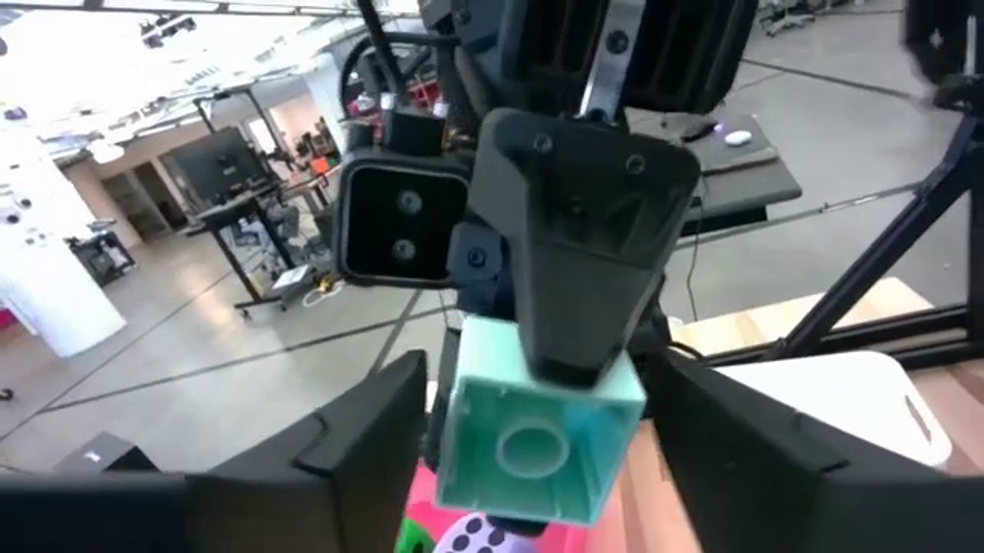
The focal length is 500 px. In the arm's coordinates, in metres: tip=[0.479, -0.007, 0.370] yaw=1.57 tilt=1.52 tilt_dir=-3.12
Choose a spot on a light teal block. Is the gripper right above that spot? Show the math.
Light teal block: at (538, 435)
Going straight down, the gripper lands at: (542, 367)
Gap right in the picture ≈ -0.001 m
Gap up in the picture ≈ -0.026 m
Picture right, in the arm's axes = (cos(yaw), sin(yaw)) = (cos(1.57), sin(1.57)) = (0.001, 1.000)
Picture up, in the arm's axes = (-sin(yaw), cos(yaw)) = (-1.000, 0.001)
Move = gap right × picture right + gap up × picture up = -0.001 × (0.001, 1.000) + (-0.026) × (-1.000, 0.001) = (0.026, -0.001) m
New position = tip + move = (0.479, -0.007) + (0.026, -0.001) = (0.505, -0.008) m
Length of the move = √(0.026² + (-0.001)²) = 0.026 m
Lined up (within 0.02 m)? 0.026 ≥ 0.02, so no
